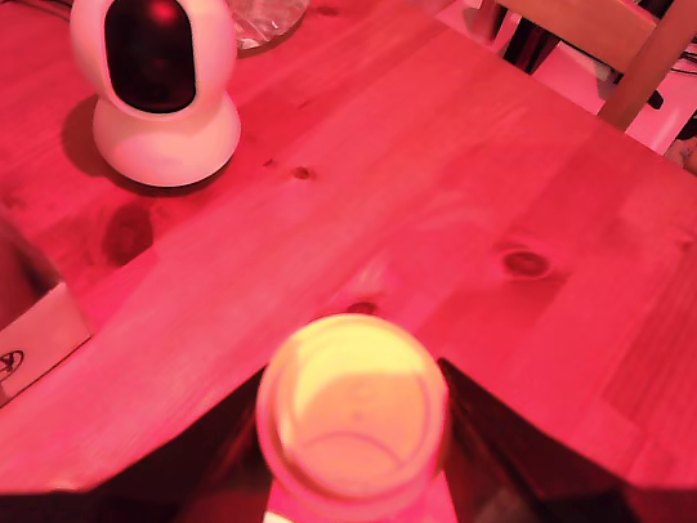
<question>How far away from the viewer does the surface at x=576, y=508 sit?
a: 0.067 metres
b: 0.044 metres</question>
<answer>a</answer>
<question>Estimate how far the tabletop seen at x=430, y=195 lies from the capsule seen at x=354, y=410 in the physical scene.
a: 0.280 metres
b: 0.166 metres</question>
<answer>a</answer>
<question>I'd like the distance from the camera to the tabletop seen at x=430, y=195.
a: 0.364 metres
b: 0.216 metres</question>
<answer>a</answer>
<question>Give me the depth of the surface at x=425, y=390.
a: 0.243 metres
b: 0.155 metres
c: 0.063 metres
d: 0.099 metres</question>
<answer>d</answer>
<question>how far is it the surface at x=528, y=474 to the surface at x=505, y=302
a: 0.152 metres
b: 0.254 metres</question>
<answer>b</answer>
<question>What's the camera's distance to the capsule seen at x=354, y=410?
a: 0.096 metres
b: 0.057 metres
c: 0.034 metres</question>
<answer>a</answer>
